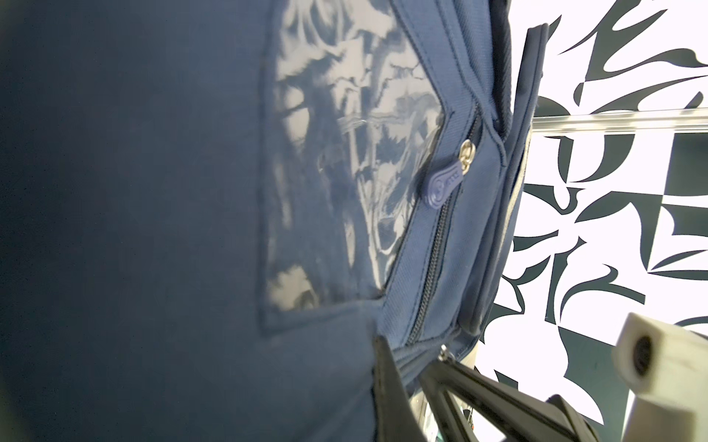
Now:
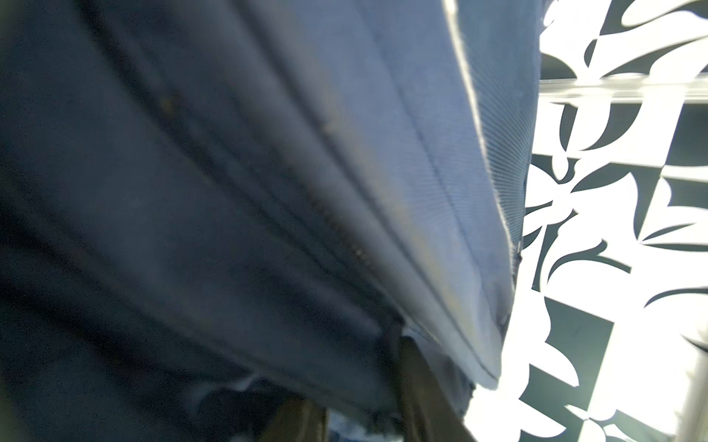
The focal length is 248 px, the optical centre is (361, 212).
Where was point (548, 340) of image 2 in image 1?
[566, 375]
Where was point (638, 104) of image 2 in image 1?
[632, 135]
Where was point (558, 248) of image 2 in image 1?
[569, 278]
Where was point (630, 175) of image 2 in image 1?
[631, 204]
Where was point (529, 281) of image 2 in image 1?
[542, 312]
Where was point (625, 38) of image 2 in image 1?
[610, 81]
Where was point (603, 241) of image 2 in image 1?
[613, 269]
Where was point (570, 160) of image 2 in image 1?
[571, 190]
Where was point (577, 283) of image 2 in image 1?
[591, 313]
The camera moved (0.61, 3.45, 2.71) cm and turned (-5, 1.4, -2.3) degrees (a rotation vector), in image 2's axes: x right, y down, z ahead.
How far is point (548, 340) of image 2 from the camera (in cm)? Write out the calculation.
In image 1: (566, 375)
Lens distortion: small, but non-square pixels can throw off triangulation
Estimated depth ≈ 61.1 cm
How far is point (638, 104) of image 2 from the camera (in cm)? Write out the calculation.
In image 1: (632, 135)
Lens distortion: small
Without the rotation = (632, 135) rotated by (5, -1.4, 2.3) degrees = (630, 124)
Disparity in y = 124 - 104 = 20 px
Pixels from centre = 124 - 212 = -88 px
Depth = (focal length × move down - pixels from centre × move ahead) / disparity = (248 × 3.45 - (-88) × 2.71) / 20 = (855.6 - (-238.48)) / 20 = 1094.08 / 20 = 54.7 cm
